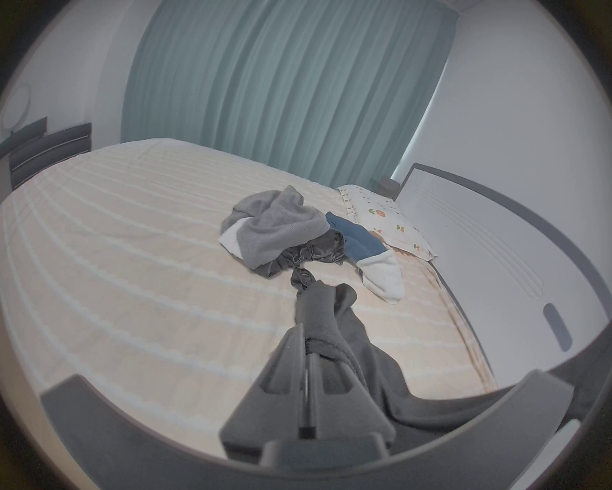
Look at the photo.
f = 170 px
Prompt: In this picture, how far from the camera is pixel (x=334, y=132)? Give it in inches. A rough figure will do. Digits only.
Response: 48

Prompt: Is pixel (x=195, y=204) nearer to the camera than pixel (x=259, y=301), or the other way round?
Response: pixel (x=259, y=301)

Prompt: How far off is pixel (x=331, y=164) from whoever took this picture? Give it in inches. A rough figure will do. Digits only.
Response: 54

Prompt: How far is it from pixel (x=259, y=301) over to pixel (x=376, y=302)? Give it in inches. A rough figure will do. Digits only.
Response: 11

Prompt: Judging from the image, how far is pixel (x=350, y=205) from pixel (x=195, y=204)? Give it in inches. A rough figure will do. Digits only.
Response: 28

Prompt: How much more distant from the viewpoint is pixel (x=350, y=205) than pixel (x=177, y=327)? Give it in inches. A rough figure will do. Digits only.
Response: 27

